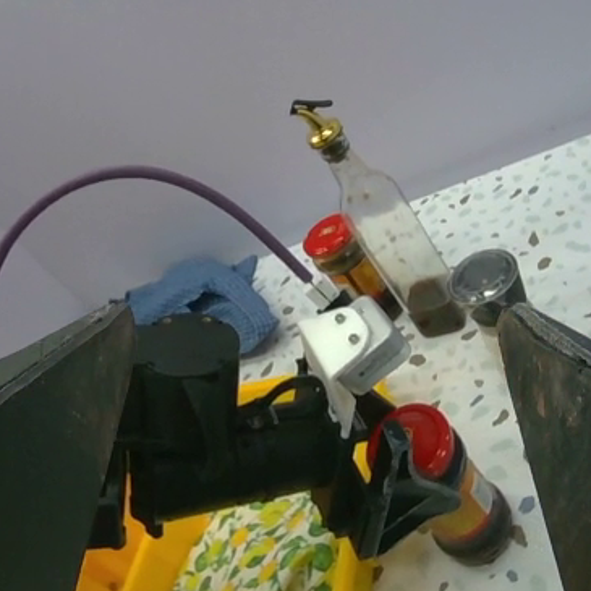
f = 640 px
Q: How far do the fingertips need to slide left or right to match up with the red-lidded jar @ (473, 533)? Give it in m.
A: 0.118 metres to the right
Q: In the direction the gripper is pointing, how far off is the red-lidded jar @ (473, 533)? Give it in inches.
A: 2.1 inches
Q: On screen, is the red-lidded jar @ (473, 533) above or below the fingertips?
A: below
